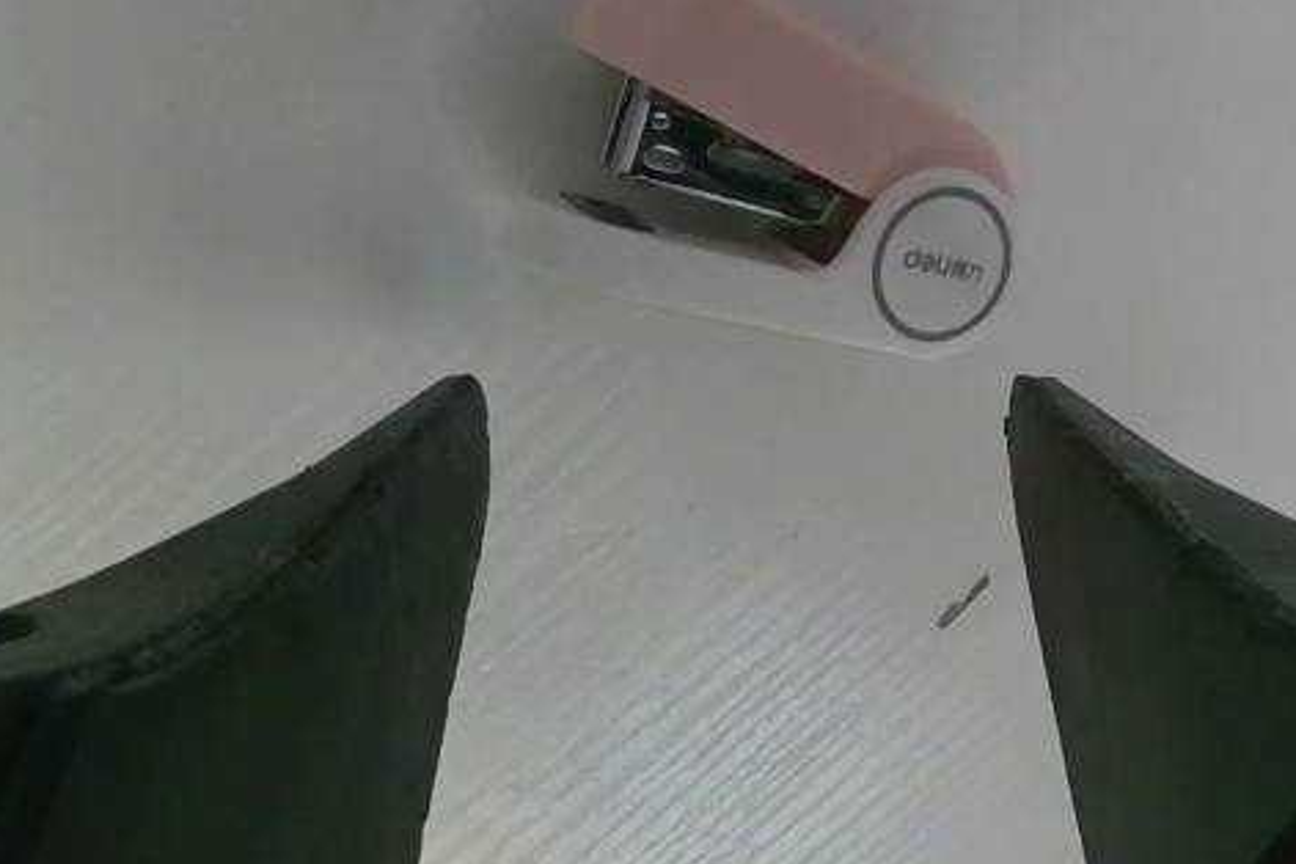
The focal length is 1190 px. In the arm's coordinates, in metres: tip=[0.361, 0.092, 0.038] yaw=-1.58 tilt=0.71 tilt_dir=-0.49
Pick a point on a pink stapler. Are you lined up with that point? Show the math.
Pink stapler: pixel (799, 207)
Going straight down, the gripper lands at: (675, 335)
Gap right in the image: about 0.011 m
Gap up in the image: about 0.022 m
Image right, in the arm's axes = (cos(yaw), sin(yaw)) = (cos(-1.58), sin(-1.58)) = (-0.009, -1.000)
Image up, in the arm's axes = (-sin(yaw), cos(yaw)) = (1.000, -0.009)
Move = gap right * image right + gap up * image up = 0.011 * (-0.009, -1.000) + 0.022 * (1.000, -0.009) = (0.022, -0.011) m
Target = tip + move = (0.361, 0.092) + (0.022, -0.011) = (0.383, 0.081) m
Length of the move = sqrt(0.022^2 + (-0.011)^2) = 0.025 m
Lined up (within 0.02 m)? 0.025 >= 0.02, so no
